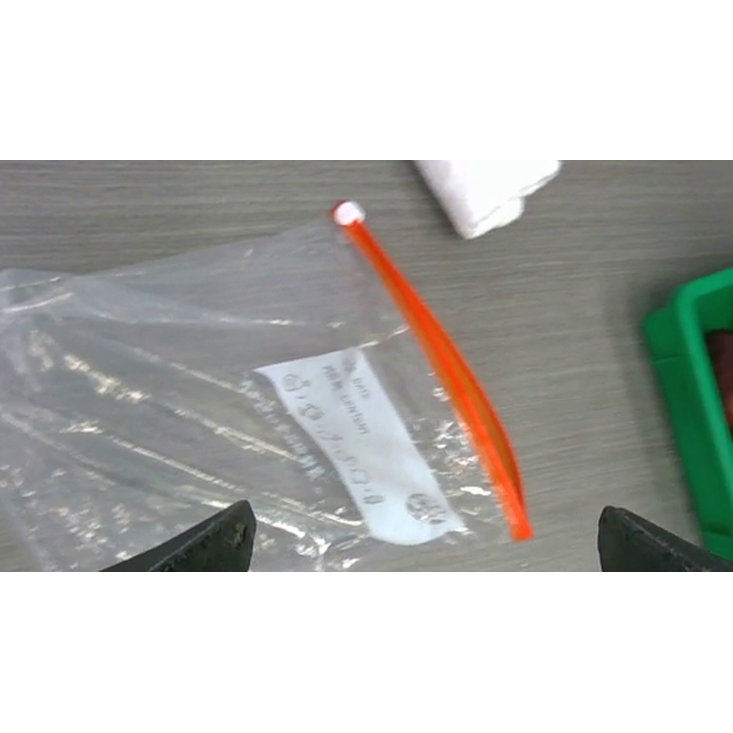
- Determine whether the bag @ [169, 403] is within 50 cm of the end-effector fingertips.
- yep
